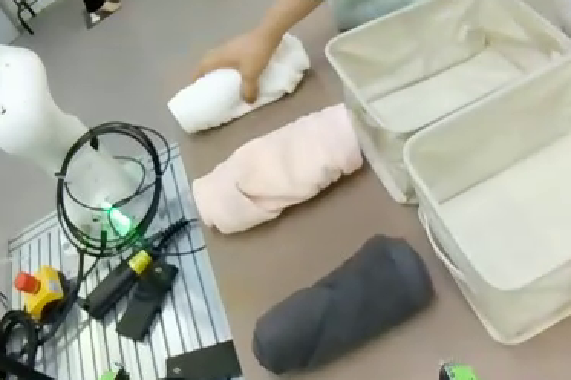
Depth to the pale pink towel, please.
73.0 centimeters.
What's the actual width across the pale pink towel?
10.0 centimeters.
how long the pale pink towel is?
23.3 centimeters.
